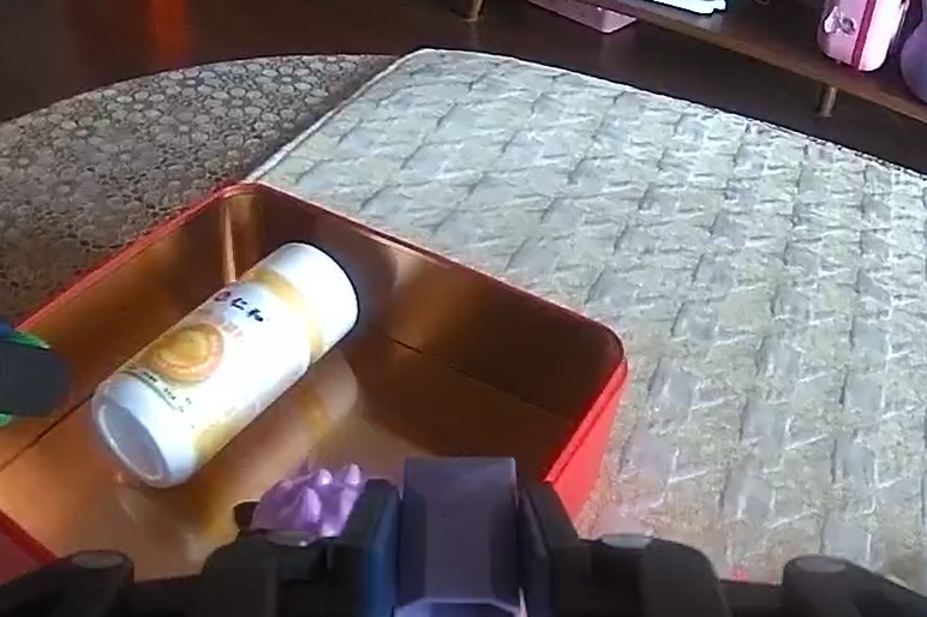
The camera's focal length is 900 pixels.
If the robot picked up the bottle, would it need to carry it left or right to reach the purple hexagonal block located at (x=460, y=543)?
Answer:
right
In the photo, does the purple hexagonal block located at (x=460, y=543) lie right or left of the spiky toy?
Answer:
right
Taking the bottle as the reference, is the purple hexagonal block located at (x=460, y=543) closer or farther from the camera's point of view?
Answer:
closer
is the spiky toy farther from the camera than the purple hexagonal block located at (x=460, y=543) or closer? one word please
Answer:
farther
Would the robot find the bottle too wide for its fingers, which open to 2 centimetres? True or false?
Answer:
true
Down or up in the picture: which way must the purple hexagonal block located at (x=460, y=543) go to end up at the bottle?
Answer:
up
Is the bottle located up or down from the spiky toy, as seen in the picture?
Answer:
up
